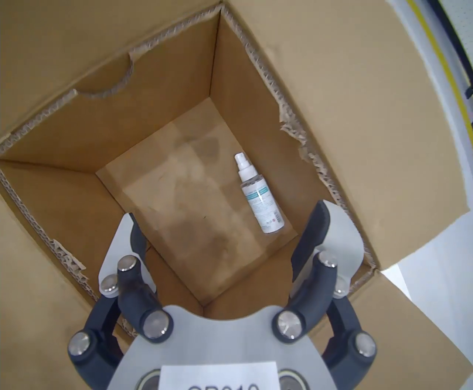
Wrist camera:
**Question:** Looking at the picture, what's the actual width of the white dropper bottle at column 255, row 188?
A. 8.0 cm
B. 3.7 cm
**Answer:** B

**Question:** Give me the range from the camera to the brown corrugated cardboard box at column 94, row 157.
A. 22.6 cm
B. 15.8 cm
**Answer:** A

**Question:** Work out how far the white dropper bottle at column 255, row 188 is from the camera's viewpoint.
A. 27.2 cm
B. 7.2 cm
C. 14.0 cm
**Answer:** A

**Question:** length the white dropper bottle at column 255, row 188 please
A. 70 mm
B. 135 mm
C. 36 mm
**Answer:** B

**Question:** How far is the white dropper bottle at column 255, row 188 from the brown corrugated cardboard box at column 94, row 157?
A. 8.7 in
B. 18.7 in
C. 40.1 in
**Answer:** A

